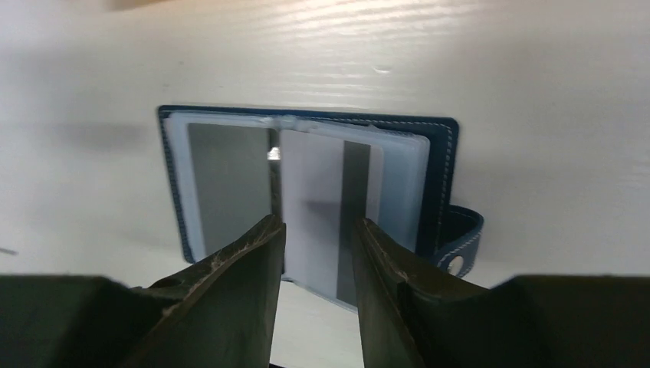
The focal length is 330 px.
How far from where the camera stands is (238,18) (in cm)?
16.0

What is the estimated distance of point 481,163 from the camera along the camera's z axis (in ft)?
0.479

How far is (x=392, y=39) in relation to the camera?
14.1cm

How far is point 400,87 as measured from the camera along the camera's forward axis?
0.147 m

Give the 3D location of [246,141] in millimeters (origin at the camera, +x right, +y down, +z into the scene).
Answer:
(-40, -22, 176)

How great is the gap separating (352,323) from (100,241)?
0.683 ft

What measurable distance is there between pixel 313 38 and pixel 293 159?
5.8 cm

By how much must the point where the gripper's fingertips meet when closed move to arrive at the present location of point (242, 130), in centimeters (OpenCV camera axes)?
(-4.0, -4.6, 2.6)

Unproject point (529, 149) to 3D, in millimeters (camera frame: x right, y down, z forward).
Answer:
(87, -14, 138)

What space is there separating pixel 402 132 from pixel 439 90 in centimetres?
2.3

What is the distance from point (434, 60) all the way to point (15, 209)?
0.355 m

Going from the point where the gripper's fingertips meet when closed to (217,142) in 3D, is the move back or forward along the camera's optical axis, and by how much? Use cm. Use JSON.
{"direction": "forward", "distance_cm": 3.3}

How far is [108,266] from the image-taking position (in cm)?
26.8

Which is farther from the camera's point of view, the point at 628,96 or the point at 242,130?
the point at 242,130

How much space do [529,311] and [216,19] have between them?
178mm

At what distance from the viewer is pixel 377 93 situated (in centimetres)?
15.1

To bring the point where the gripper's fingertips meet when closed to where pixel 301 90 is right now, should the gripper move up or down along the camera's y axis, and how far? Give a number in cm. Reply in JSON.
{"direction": "up", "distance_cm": 6.3}

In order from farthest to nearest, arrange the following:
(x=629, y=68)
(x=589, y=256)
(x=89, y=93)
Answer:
1. (x=89, y=93)
2. (x=589, y=256)
3. (x=629, y=68)

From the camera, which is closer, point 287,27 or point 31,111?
point 287,27

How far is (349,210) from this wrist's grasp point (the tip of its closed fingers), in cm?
1.9

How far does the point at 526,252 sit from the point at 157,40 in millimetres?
218

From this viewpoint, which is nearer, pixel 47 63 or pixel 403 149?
pixel 403 149

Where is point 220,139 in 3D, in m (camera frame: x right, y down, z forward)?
(-0.056, -0.024, 0.181)

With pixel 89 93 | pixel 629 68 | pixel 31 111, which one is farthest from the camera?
pixel 31 111

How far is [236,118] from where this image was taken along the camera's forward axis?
0.173m

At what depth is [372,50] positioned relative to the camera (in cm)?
14.5

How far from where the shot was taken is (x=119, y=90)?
201mm
